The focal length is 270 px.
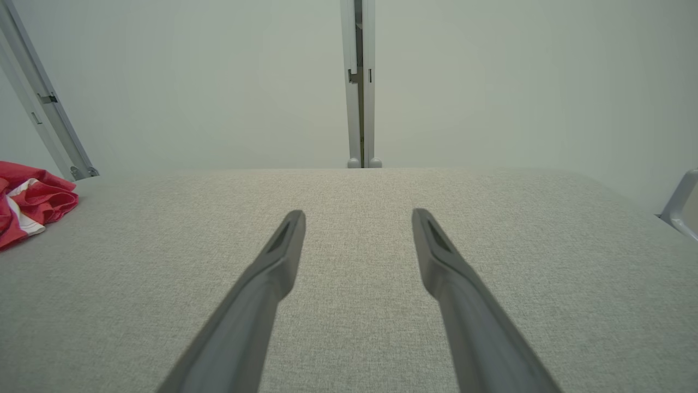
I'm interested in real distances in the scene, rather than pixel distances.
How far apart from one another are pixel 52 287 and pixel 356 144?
2.374 ft

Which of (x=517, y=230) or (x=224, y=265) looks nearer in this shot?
(x=224, y=265)

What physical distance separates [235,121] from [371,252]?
73.8 centimetres

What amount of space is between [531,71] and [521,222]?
57.5cm

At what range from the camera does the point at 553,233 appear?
0.31m

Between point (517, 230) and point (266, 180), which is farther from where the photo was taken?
point (266, 180)

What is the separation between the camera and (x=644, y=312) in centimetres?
21.8

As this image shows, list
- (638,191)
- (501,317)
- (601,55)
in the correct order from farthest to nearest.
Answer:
(638,191)
(601,55)
(501,317)

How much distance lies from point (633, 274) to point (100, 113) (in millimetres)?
1323

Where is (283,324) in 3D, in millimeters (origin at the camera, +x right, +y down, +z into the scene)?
(-55, 106, 224)

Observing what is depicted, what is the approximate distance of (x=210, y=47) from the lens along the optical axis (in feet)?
2.45

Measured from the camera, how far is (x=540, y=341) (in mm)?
204

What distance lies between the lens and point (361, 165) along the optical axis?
2.944 ft

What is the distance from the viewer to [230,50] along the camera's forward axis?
0.75 m

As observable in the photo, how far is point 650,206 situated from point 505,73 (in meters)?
0.66

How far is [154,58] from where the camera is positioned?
77.2cm

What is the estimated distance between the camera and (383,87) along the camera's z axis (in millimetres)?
757

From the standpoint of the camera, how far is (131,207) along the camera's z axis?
15.62 inches

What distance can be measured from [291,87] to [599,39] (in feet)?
2.63

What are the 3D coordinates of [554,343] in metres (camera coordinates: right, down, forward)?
(0.158, 0.112, 0.202)

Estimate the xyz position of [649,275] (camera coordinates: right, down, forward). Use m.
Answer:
(0.295, 0.077, 0.251)

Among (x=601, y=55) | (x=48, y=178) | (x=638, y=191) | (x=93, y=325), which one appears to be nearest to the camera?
(x=93, y=325)

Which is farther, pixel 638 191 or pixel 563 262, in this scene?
pixel 638 191
